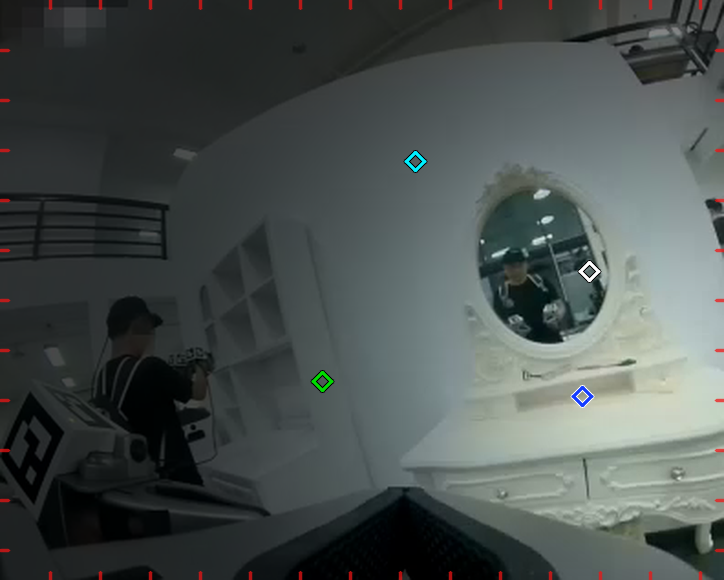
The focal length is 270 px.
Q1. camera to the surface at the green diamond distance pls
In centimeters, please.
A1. 126.5 centimeters.

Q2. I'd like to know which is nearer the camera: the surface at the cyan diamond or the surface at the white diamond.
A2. The surface at the white diamond.

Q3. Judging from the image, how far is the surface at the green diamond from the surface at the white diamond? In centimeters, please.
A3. 119.0 centimeters.

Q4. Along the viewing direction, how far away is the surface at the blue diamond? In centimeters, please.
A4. 64.1 centimeters.

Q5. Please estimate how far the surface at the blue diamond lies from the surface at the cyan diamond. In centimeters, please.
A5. 111.2 centimeters.

